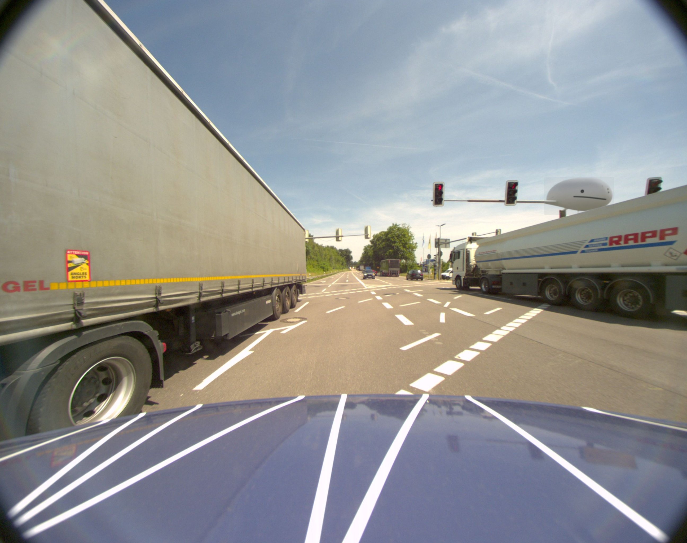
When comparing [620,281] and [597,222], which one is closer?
[620,281]

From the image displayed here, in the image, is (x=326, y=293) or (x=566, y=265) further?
(x=326, y=293)

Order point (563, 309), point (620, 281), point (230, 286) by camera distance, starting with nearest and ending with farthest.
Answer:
point (230, 286) < point (620, 281) < point (563, 309)

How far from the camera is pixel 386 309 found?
418 inches

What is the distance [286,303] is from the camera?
8860 mm

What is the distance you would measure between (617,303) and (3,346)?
11439 mm

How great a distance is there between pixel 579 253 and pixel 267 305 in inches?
410

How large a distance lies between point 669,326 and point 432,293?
12061 millimetres

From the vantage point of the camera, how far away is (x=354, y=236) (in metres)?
24.2

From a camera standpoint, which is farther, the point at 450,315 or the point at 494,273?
the point at 494,273

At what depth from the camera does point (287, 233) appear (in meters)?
9.38

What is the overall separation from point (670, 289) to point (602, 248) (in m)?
1.88

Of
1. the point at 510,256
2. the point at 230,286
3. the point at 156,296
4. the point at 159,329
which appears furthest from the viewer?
the point at 510,256

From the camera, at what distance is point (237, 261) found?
4.89 m

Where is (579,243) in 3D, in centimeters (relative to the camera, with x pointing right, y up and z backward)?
(812, 105, -833)

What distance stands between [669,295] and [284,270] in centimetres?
1044

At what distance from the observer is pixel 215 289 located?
13.4ft

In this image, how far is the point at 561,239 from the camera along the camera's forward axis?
9.28 meters

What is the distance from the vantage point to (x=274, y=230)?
7485 millimetres

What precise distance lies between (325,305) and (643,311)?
10404mm

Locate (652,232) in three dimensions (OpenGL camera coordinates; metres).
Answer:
(8.07, 1.08, -6.33)

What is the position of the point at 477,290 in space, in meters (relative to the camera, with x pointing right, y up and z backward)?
(8.61, -1.04, -15.63)

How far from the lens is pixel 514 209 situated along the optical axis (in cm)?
1343
